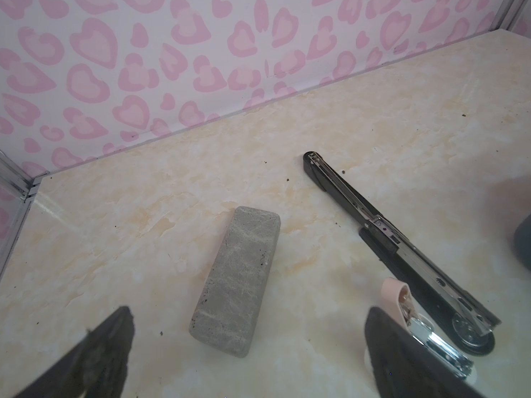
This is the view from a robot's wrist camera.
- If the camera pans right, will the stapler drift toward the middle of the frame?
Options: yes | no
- yes
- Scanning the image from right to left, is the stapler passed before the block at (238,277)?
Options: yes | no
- yes
